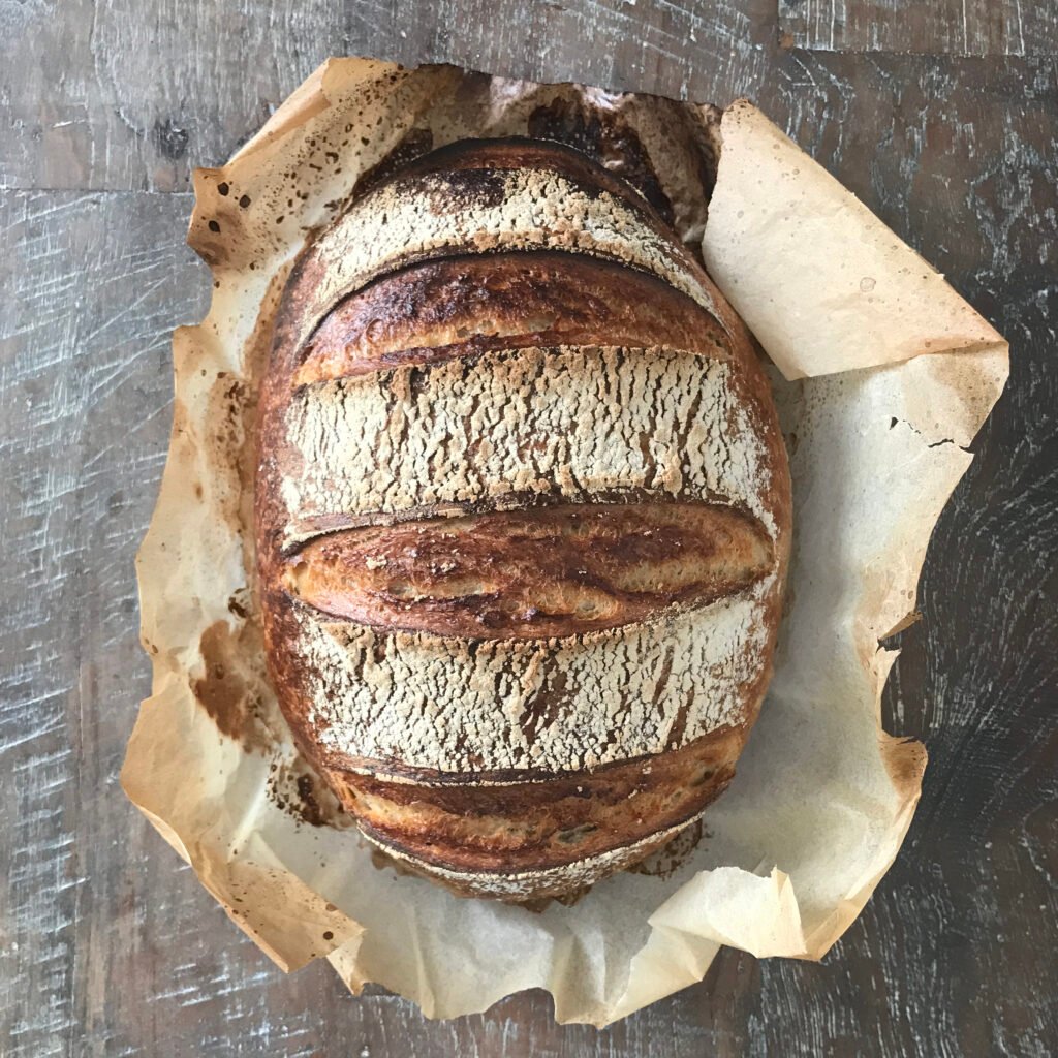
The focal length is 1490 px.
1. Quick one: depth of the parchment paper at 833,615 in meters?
Maybe 0.556 metres.
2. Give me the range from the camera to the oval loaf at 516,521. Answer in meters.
Roughly 0.495 metres from the viewpoint.
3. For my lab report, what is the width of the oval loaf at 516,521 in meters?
Just about 0.179 metres.
